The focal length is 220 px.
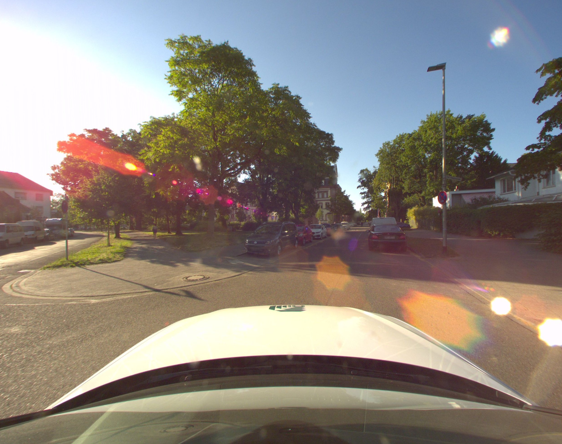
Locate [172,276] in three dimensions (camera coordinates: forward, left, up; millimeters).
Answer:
(6899, 3375, -1698)

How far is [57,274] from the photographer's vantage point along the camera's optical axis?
7.91m

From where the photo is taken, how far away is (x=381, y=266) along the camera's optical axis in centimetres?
739

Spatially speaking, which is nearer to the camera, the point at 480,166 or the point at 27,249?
the point at 27,249

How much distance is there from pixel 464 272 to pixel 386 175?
4987 centimetres

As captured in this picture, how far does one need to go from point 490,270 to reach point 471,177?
47.2m

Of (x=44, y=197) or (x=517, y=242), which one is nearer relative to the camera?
(x=517, y=242)

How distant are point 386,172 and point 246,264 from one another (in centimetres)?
5297

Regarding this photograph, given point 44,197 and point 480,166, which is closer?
point 480,166

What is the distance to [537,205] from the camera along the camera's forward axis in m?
14.2

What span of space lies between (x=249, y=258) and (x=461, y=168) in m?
53.9

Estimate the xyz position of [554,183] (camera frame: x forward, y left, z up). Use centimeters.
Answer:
(1730, -2194, 303)

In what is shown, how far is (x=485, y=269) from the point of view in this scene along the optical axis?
21.8 ft

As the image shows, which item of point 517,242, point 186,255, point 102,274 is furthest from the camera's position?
point 517,242

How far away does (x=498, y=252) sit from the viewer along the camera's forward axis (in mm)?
9831

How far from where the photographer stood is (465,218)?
19800mm

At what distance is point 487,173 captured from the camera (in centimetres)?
4250

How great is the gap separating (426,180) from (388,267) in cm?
5159

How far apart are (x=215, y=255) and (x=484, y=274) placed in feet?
32.5

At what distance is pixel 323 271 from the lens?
6906mm

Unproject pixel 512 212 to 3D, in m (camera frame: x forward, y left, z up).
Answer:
(14.98, -16.08, 0.62)

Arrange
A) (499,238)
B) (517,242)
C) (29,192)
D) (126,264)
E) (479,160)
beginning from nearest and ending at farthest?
(126,264), (517,242), (499,238), (479,160), (29,192)

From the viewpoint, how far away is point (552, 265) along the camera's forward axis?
22.4 ft
